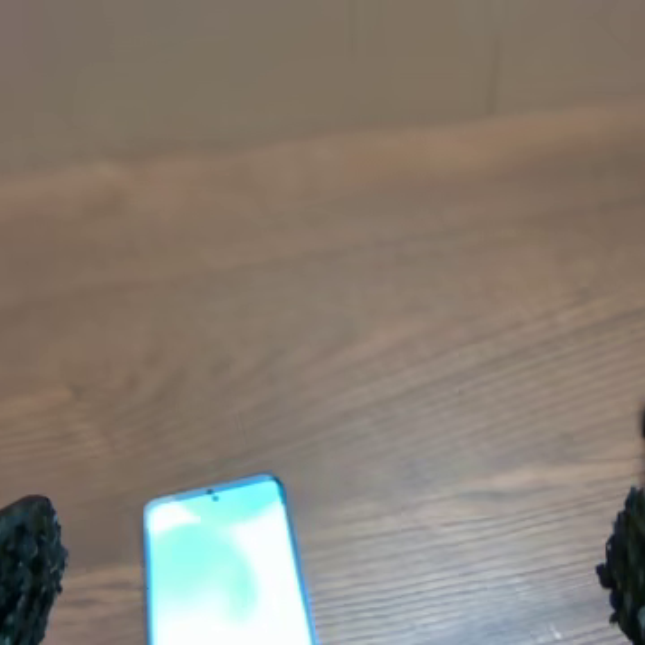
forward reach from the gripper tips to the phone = 0.13 metres
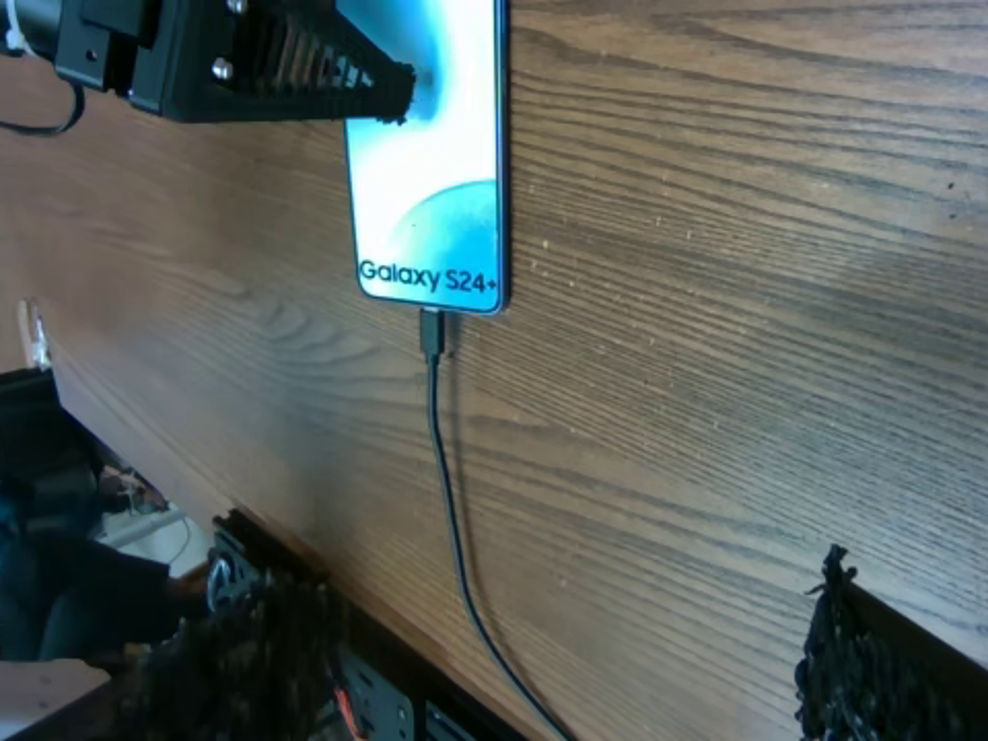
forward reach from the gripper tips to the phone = 0.22 metres
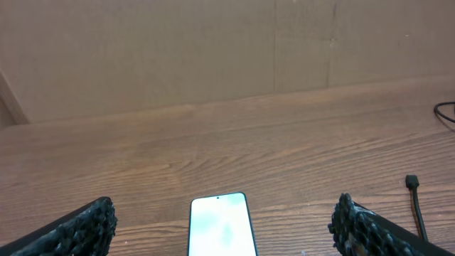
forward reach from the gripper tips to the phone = 0.12 metres
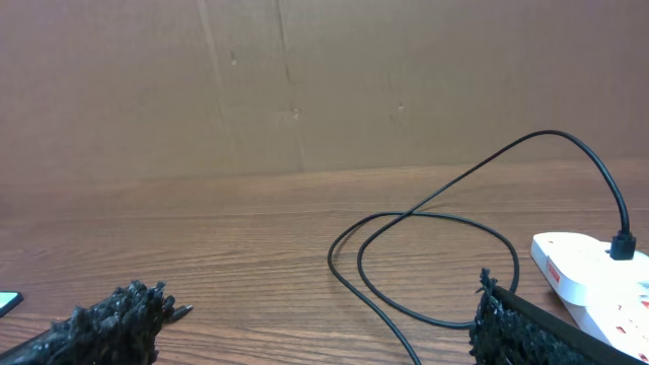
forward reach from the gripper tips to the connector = 0.14 metres
